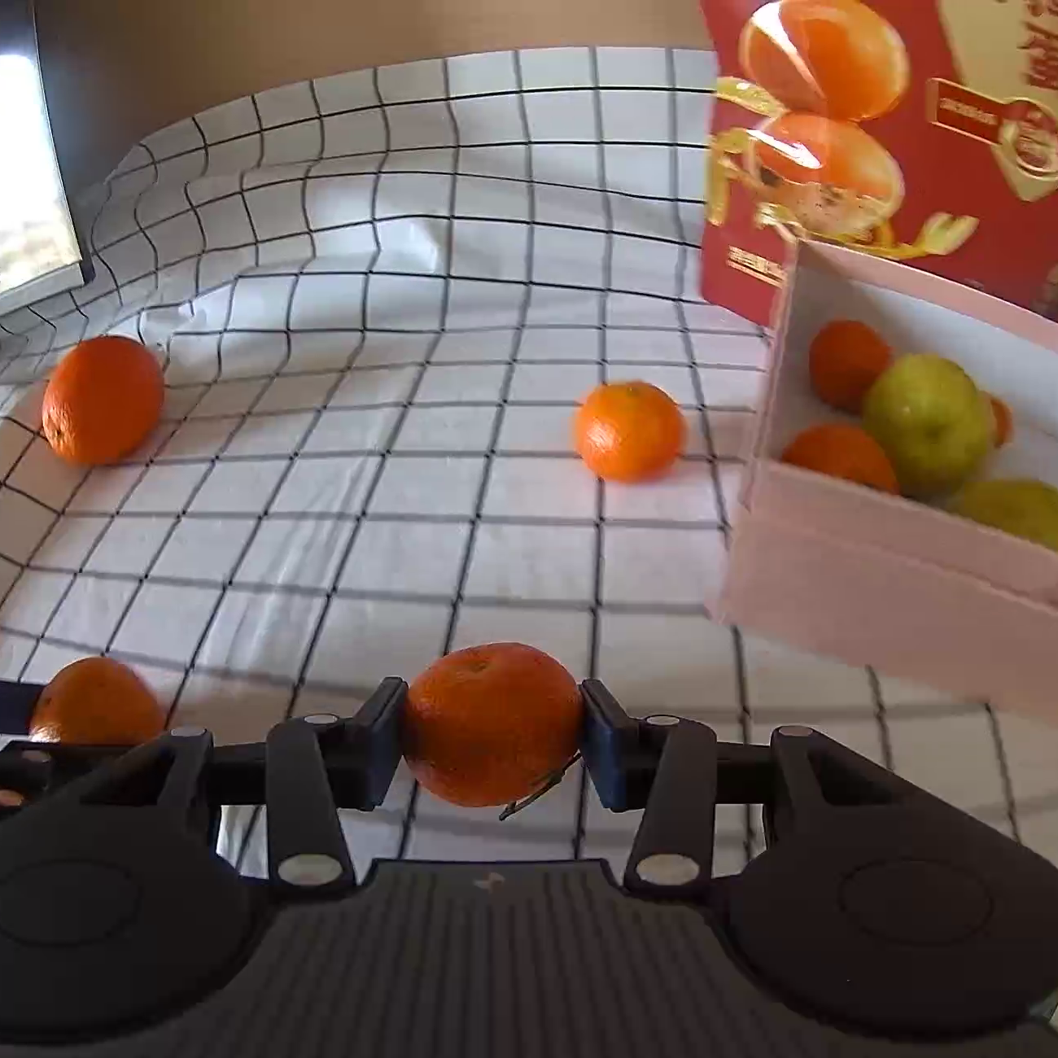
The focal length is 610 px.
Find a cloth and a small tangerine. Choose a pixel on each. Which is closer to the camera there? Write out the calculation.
Cloth: pixel (400, 366), depth: about 32.2 cm
Small tangerine: pixel (630, 430), depth: about 21.8 cm
Depths: 21.8 < 32.2
Answer: small tangerine
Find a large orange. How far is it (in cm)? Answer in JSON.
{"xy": [101, 400], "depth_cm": 26.4}
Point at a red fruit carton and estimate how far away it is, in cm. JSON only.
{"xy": [914, 137], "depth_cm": 18.7}
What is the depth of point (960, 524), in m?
0.120
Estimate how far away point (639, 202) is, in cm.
33.5
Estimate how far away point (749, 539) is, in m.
0.158
